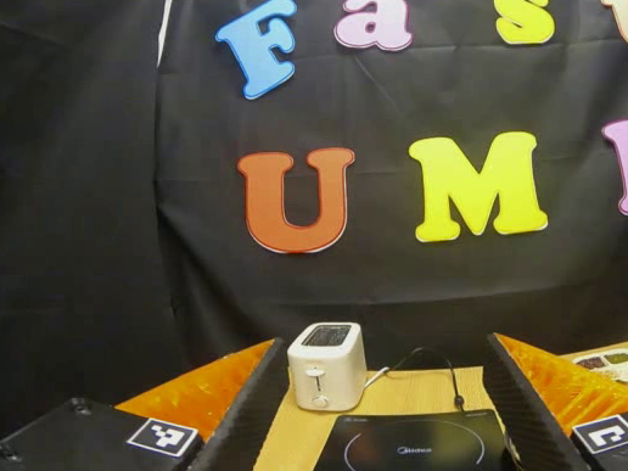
Q: What's the z-distance of the point at (76, 285) from the camera, in mm? Return JSON.
A: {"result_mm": 862}
Q: is the point at (213, 110) nearer to camera compared to the point at (555, 223)
Return JSON.
A: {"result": false}
Q: In this picture, how far from the camera is the point at (327, 292), in mm? Return JSON.
A: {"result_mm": 1039}
Q: Looking at this photo, what's the depth of the point at (420, 450), in mm? Return JSON.
A: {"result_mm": 520}
Q: whats closer to the camera the point at (57, 155) or the point at (268, 54)
Return JSON.
A: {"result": "point at (57, 155)"}
